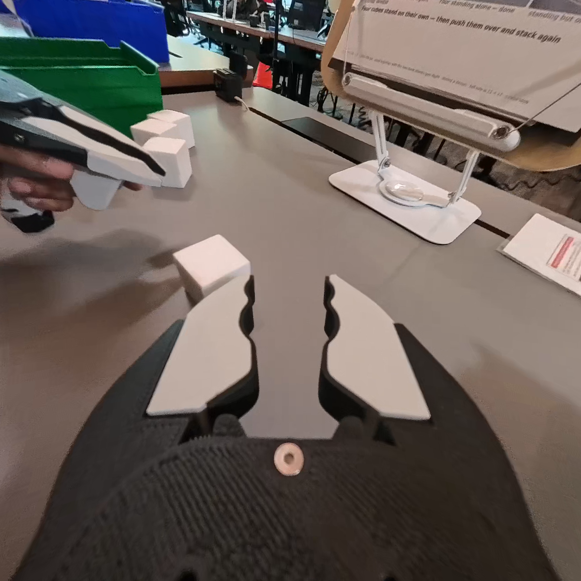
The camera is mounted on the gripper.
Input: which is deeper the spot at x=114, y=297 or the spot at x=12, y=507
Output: the spot at x=114, y=297
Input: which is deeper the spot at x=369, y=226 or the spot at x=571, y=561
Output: the spot at x=369, y=226
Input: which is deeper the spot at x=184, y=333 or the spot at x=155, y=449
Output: the spot at x=184, y=333
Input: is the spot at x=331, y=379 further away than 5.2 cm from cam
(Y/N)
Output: Y
